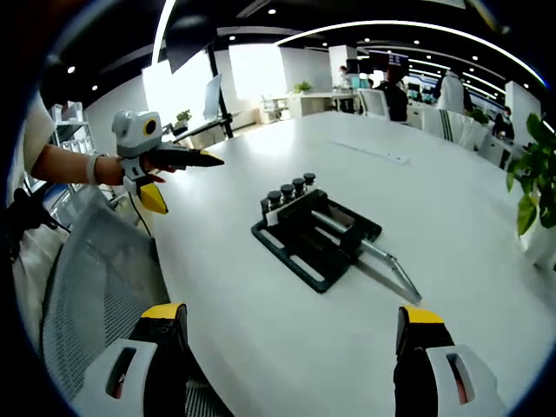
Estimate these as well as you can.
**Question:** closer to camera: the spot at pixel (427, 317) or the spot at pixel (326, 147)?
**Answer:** the spot at pixel (427, 317)

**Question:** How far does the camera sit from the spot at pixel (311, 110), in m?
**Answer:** around 3.29 meters

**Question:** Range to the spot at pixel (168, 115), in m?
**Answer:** around 2.88 meters

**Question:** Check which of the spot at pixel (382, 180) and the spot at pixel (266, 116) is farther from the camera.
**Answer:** the spot at pixel (266, 116)

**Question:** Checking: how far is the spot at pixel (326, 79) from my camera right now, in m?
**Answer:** around 3.83 meters

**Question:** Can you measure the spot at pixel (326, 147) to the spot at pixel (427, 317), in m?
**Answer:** around 0.55 meters

